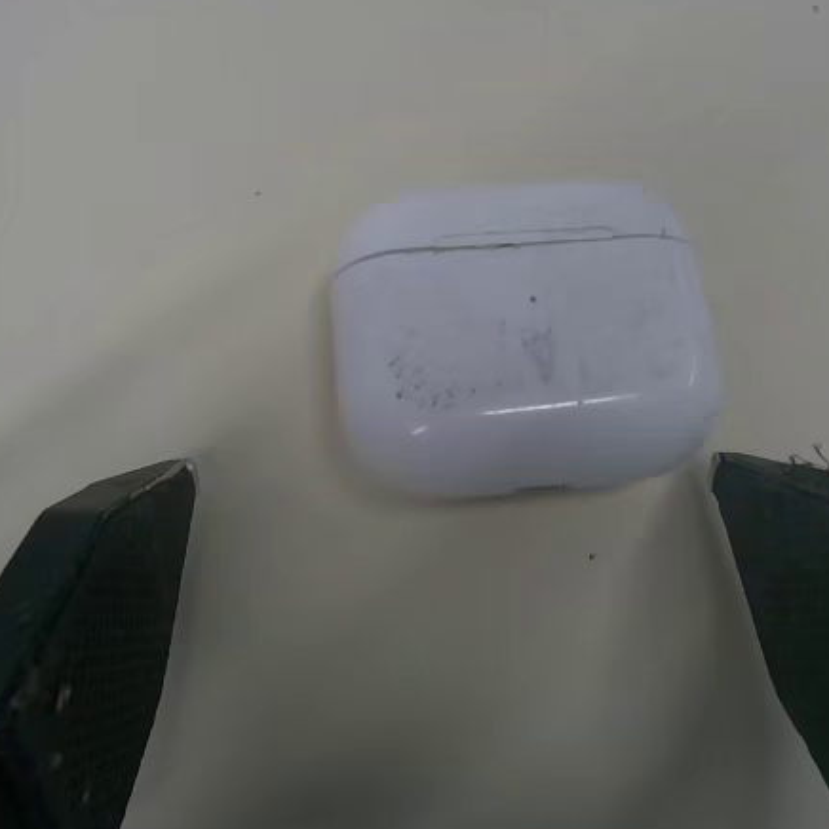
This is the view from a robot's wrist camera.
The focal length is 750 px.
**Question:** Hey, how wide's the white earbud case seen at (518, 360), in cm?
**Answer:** I'd put it at 4.7 centimeters.

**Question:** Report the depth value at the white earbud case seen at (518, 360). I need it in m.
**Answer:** 0.088 meters from the camera.

